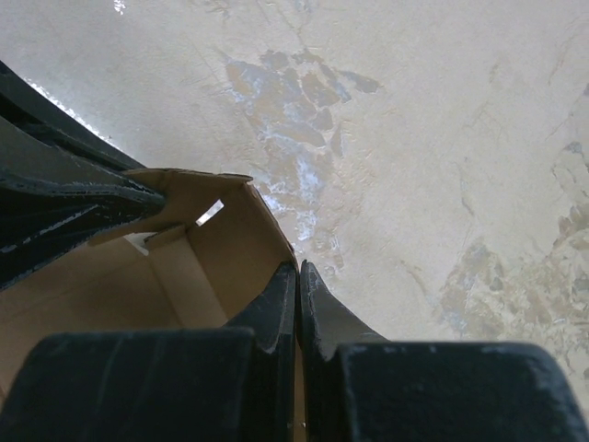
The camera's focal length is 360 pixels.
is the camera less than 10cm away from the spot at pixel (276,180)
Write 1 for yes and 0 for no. 0
